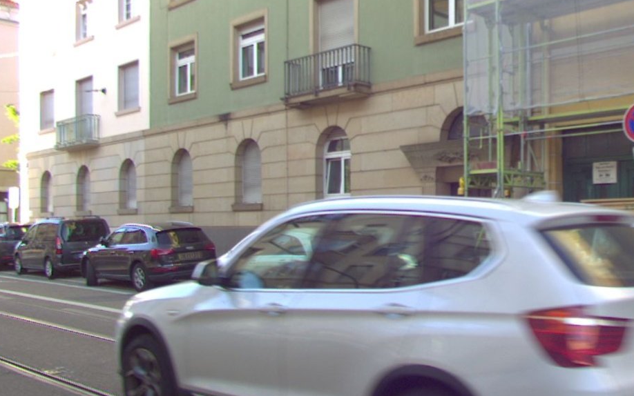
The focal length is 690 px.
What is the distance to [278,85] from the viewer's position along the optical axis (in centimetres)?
2019

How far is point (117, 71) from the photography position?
92.4 ft

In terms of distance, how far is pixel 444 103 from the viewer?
15297 millimetres

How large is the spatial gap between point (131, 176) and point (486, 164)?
17.1 m

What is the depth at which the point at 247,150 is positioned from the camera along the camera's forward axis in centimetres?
2168

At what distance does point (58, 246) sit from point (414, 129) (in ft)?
38.7

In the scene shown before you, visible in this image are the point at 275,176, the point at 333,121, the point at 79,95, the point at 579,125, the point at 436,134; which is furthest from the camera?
the point at 79,95

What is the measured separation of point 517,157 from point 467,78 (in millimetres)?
2208

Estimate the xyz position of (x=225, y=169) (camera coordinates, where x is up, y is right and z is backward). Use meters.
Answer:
(0.85, -2.71, -22.15)

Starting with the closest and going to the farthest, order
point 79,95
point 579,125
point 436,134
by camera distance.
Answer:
point 579,125 → point 436,134 → point 79,95

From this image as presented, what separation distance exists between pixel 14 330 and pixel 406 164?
28.2 feet

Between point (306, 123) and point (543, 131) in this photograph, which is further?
point (306, 123)

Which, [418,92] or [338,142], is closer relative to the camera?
[418,92]

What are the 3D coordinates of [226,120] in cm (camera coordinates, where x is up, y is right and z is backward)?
(232, -269, -2209)

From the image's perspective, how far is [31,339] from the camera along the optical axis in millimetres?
10704

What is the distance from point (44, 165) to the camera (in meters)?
33.6

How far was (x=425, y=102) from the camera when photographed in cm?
1573

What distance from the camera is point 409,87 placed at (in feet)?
52.7

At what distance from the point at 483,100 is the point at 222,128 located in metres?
10.2

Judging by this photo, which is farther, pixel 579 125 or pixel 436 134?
pixel 436 134

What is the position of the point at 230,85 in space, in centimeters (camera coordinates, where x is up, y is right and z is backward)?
(334, -255, -2204)

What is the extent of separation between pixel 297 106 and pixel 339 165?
6.12ft

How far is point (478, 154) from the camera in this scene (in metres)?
14.1
